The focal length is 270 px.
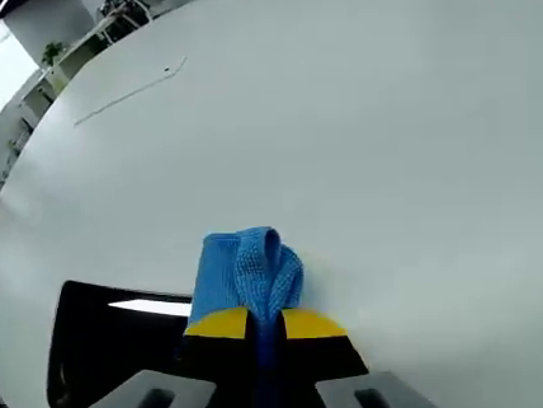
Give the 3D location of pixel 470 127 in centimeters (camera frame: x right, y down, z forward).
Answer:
(17.5, -6.3, 17.9)

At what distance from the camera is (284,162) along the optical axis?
0.219 m

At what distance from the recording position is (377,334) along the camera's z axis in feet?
0.443

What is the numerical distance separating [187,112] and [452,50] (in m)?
0.345

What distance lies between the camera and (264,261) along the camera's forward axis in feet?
0.360

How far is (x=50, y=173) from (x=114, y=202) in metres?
0.273

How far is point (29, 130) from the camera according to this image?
10.431 feet

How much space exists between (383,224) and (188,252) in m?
0.146

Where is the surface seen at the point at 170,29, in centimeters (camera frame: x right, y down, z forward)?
(-26.7, -47.2, 57.5)

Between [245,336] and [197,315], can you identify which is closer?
[245,336]

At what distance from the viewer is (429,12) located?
0.289 metres

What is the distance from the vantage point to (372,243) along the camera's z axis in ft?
0.539

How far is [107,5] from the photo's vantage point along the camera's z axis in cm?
262.6

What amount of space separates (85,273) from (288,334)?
0.793 ft

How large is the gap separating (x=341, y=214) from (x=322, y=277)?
46 mm

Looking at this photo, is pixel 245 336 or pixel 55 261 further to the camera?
pixel 55 261

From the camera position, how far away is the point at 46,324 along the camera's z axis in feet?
0.668

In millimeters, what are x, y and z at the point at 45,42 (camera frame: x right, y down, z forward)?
(-4159, -2965, 2898)

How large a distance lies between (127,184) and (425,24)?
1.481 feet

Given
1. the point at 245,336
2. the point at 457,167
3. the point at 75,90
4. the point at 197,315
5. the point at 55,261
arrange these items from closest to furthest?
the point at 245,336 → the point at 197,315 → the point at 457,167 → the point at 55,261 → the point at 75,90

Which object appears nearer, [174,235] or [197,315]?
[197,315]

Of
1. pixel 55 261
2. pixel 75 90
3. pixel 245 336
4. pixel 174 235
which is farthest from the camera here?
pixel 75 90

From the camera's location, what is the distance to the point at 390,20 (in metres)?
0.295
